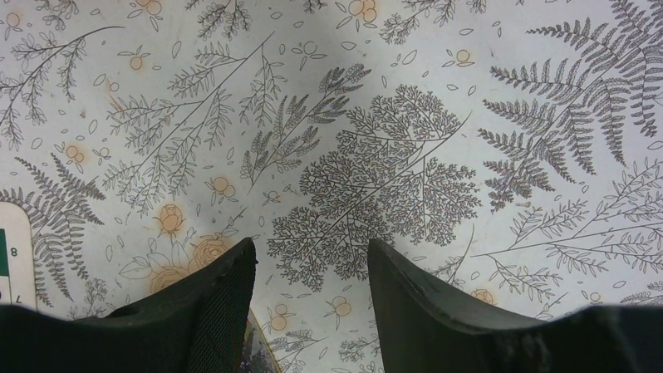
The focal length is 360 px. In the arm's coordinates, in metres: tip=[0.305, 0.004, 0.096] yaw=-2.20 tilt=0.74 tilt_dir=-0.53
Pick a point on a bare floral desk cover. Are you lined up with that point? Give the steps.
Bare floral desk cover: at (309, 125)
Spot straight below the gripper: (327, 211)
Error right in the image: about -0.012 m
Error up in the image: about 0.057 m
Image right, in the arm's axes = (cos(yaw), sin(yaw)) = (cos(-2.20), sin(-2.20)) = (-0.589, -0.808)
Image up, in the arm's axes = (-sin(yaw), cos(yaw)) = (0.808, -0.589)
Move = error right * image right + error up * image up = -0.012 * (-0.589, -0.808) + 0.057 * (0.808, -0.589) = (0.053, -0.024) m
Goal = tip + move = (0.305, 0.004) + (0.053, -0.024) = (0.358, -0.020) m
Distance to move = sqrt(0.053^2 + (-0.024)^2) = 0.058 m
Lined up (within 0.02 m)? 0.058 >= 0.02, so no
